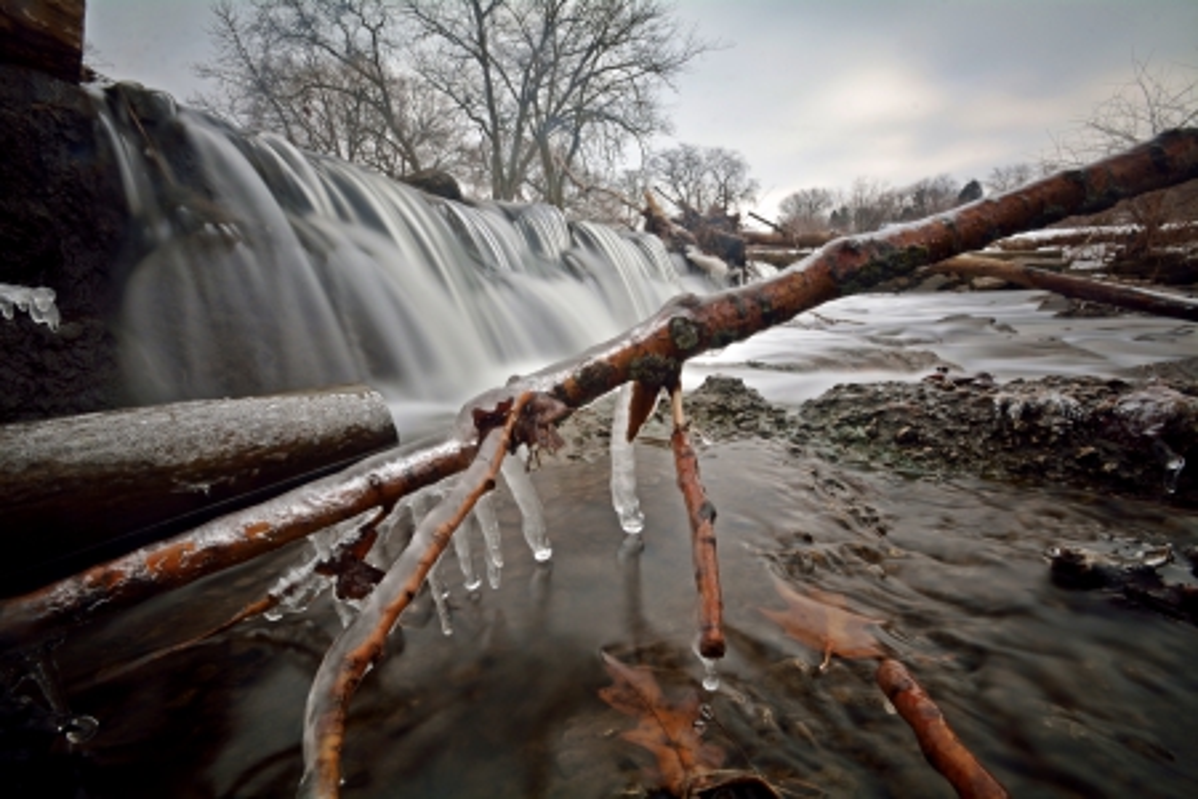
the driftwood at (698, 536) camera distance	16.0 inches.
pixel (6, 573) distance to camera	23.5 inches.
est. distance the driftwood at (698, 536) to pixel (1082, 179)	17.7 inches.
pixel (25, 451) → pixel (38, 680) length	8.9 inches.
camera range to pixel (1082, 179)	20.1 inches.
front-most of pixel (38, 680), pixel (25, 451)	Pixel (38, 680).
